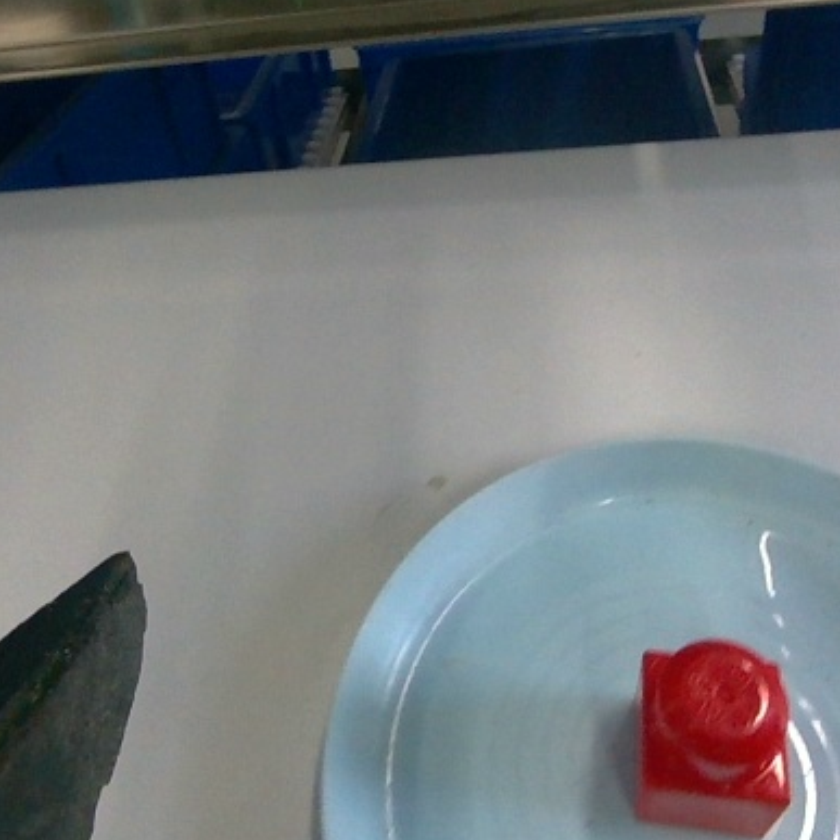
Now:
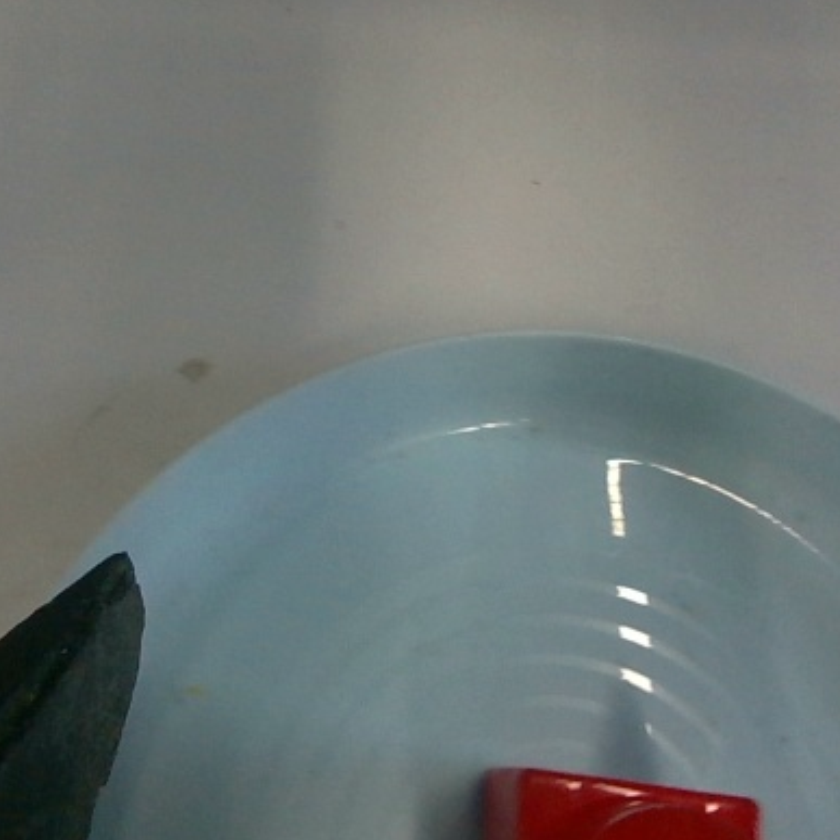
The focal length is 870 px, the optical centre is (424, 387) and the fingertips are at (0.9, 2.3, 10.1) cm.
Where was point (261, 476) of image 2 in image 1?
[483, 537]
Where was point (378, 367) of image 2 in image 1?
[542, 469]
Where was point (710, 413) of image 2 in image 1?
[761, 480]
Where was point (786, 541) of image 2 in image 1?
[822, 560]
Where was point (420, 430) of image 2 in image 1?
[576, 505]
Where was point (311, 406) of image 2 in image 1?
[510, 493]
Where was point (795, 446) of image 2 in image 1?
[820, 497]
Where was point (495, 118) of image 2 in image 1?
[607, 317]
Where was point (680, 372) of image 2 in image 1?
[737, 455]
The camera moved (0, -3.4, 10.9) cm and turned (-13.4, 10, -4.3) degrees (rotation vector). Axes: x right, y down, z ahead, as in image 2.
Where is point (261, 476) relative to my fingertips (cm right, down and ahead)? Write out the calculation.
In image 1: (483, 537)
Lens distortion: small
Corrected for the turn = (483, 537) rotated by (13.4, -10, 4.3) degrees = (327, 330)
Disparity in y = 330 − 476 = -146 px
Pixels from centre = 330 − 387 = -57 px
Depth = (focal length × move down − pixels from centre × move ahead) ÷ disparity = (870 × (-3.4) − (-57) × 10.9) ÷ (-146) = (-2958 − (-621.3)) ÷ (-146) = -2336.7 ÷ (-146) = 16.0 cm
Right of the camera = (x − centre x) × depth ÷ focal length = (261 − 424) × 16.0 ÷ 870 = -3.0 cm
Down from the camera = (y − centre y) × depth ÷ focal length = (476 − 387) × 16.0 ÷ 870 = 1.6 cm
Offset = (right, down, depth) − fingertips = (-3.0, 1.6, 16.0) − (0.9, 2.3, 10.1) = (-3.9, -0.7, 5.9) cm
Between the fingers? no
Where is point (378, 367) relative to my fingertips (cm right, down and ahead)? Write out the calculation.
In image 1: (542, 469)
Lens distortion: small
Corrected for the turn = (542, 469) rotated by (13.4, -10, 4.3) degrees = (390, 267)
Disparity in y = 267 − 367 = -100 px
Pixels from centre = 267 − 387 = -120 px
Depth = (focal length × move down − pixels from centre × move ahead) ÷ disparity = (870 × (-3.4) − (-120) × 10.9) ÷ (-100) = (-2958 − (-1308)) ÷ (-100) = -1650 ÷ (-100) = 16.5 cm
Right of the camera = (x − centre x) × depth ÷ focal length = (378 − 424) × 16.5 ÷ 870 = -0.9 cm
Down from the camera = (y − centre y) × depth ÷ focal length = (367 − 387) × 16.5 ÷ 870 = -0.4 cm
Offset = (right, down, depth) − fingertips = (-0.9, -0.4, 16.5) − (0.9, 2.3, 10.1) = (-1.8, -2.7, 6.4) cm
Between the fingers? no
